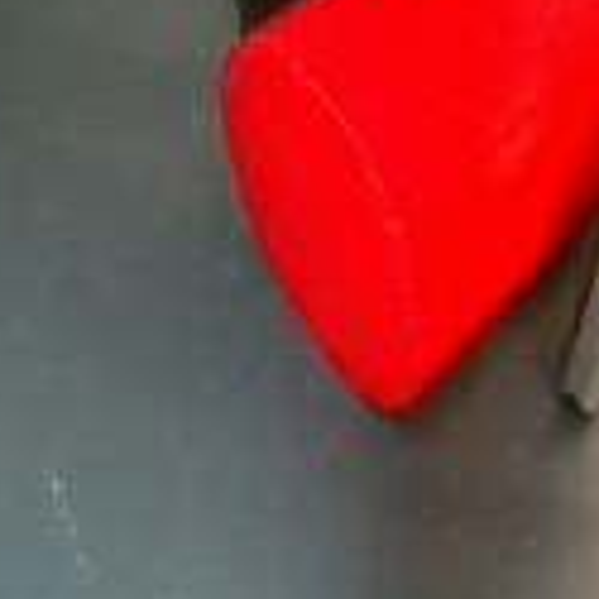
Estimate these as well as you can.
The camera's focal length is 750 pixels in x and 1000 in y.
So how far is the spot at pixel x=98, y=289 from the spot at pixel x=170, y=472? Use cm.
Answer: 3.5 cm
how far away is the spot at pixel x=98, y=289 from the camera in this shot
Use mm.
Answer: 150 mm
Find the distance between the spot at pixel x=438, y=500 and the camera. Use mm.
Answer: 125 mm
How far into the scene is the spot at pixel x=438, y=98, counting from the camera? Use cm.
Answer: 10.3 cm
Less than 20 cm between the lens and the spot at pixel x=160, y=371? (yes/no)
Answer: yes
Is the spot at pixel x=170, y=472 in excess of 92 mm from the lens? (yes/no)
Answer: yes
